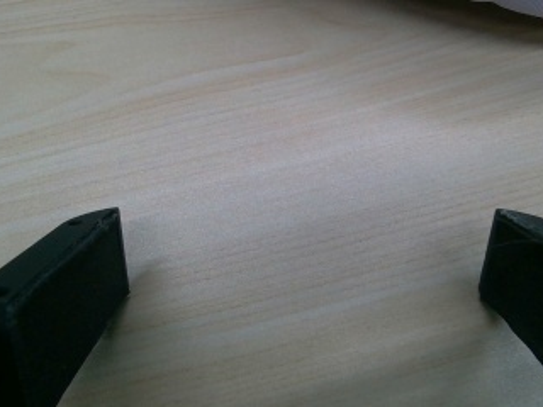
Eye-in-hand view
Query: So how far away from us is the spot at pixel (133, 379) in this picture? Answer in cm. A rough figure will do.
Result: Approximately 9 cm.
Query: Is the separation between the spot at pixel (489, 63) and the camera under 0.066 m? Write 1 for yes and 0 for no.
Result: 0
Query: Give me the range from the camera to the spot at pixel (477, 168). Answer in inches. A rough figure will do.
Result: The camera is 5 in from the spot at pixel (477, 168).
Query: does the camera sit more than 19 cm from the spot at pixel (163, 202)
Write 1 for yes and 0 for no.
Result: 0
